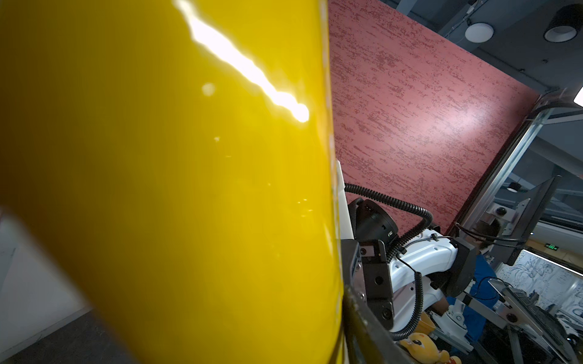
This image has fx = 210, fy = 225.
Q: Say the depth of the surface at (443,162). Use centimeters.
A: 69.0 cm.
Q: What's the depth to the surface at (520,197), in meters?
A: 0.654 m.
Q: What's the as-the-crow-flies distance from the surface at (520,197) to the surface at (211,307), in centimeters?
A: 95.5 cm.
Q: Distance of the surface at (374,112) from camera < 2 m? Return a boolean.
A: True
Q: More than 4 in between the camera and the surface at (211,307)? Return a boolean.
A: False
